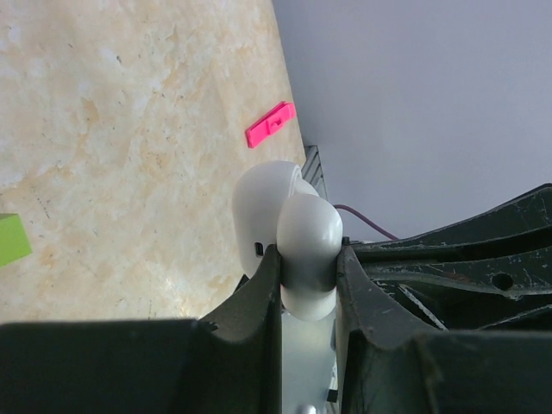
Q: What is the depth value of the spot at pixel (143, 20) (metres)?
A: 0.352 m
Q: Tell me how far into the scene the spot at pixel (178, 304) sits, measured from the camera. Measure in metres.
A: 0.399 m
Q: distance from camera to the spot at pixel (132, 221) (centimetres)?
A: 34.1 cm
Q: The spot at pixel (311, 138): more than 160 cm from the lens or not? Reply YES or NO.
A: NO
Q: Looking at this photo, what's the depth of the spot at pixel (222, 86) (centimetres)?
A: 47.6 cm
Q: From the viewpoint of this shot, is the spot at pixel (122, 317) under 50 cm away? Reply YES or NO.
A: YES
